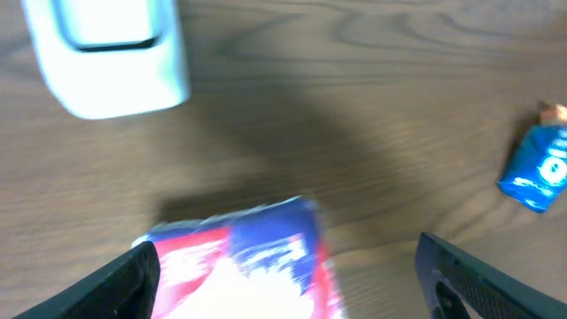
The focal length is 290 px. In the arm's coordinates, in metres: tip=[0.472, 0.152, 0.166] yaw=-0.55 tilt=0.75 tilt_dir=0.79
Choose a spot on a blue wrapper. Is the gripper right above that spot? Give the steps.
Blue wrapper: at (532, 181)
Going straight down, the gripper lands at: (240, 252)
Error right in the picture: about 0.314 m
Error up in the picture: about 0.077 m
Picture right, in the arm's axes = (cos(yaw), sin(yaw)) = (cos(-0.55), sin(-0.55)) = (0.853, -0.523)
Picture up, in the arm's axes = (-sin(yaw), cos(yaw)) = (0.523, 0.853)
Move = error right * picture right + error up * picture up = 0.314 * (0.853, -0.523) + 0.077 * (0.523, 0.853) = (0.308, -0.099) m
New position = tip + move = (0.472, 0.152) + (0.308, -0.099) = (0.780, 0.053) m
Distance to move = sqrt(0.308^2 + (-0.099)^2) = 0.324 m
Lined up (within 0.02 m)? 0.324 >= 0.02, so no
